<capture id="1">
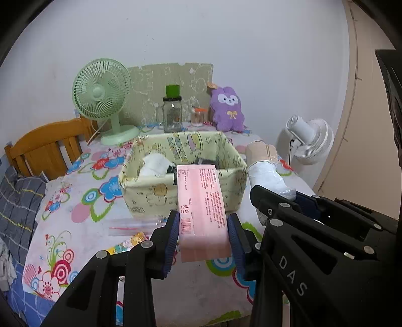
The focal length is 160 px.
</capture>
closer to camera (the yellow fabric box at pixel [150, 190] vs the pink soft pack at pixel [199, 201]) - the pink soft pack
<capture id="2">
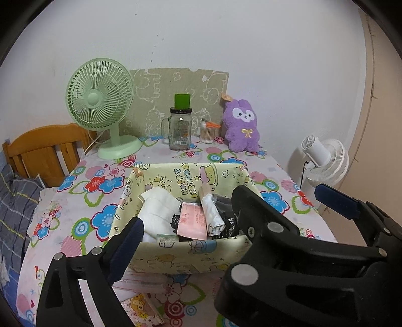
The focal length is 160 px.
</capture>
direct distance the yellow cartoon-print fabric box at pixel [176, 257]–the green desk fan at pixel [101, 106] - 16 inches
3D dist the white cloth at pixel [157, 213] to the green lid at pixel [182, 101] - 14 inches
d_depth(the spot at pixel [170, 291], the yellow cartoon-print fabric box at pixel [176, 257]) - 1 inch
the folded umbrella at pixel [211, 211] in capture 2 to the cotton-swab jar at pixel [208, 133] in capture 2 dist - 16 inches
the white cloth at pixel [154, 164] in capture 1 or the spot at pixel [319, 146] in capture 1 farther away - the spot at pixel [319, 146] in capture 1
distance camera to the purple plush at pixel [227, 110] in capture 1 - 23 inches
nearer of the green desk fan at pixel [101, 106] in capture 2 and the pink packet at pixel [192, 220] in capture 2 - the pink packet
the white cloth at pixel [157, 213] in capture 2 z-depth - 9 inches
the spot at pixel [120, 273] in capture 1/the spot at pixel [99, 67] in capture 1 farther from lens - the spot at pixel [99, 67] in capture 1
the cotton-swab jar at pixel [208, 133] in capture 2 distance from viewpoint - 22 inches
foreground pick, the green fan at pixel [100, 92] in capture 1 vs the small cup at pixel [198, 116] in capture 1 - the green fan
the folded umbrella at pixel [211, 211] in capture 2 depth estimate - 8 inches
